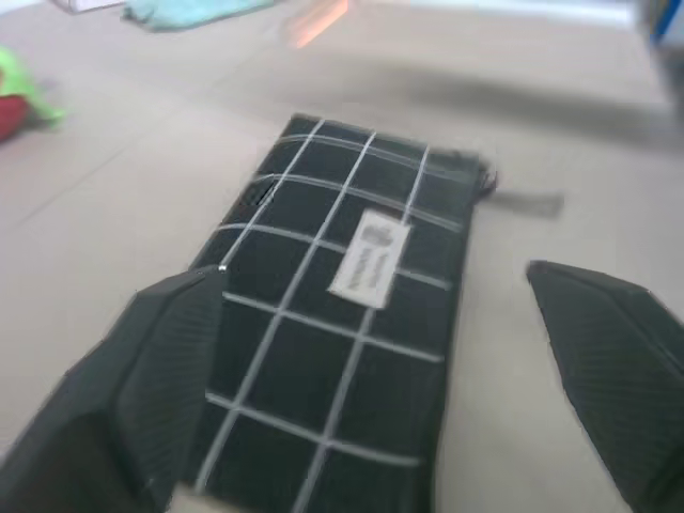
Give the depth of the small white label @ (369, 251) relative to the camera.

19.8 cm

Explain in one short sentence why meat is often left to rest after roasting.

Resting lets the juices settle back into the meat, so fewer run out when it's cut.

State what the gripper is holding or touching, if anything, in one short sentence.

The gripper doesn't appear to be holding anything; its jaws are open.

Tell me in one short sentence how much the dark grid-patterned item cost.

I can't tell from the photo how much it cost.

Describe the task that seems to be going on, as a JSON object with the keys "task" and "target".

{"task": "reaching to pick up an object", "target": "black item with a white grid pattern"}

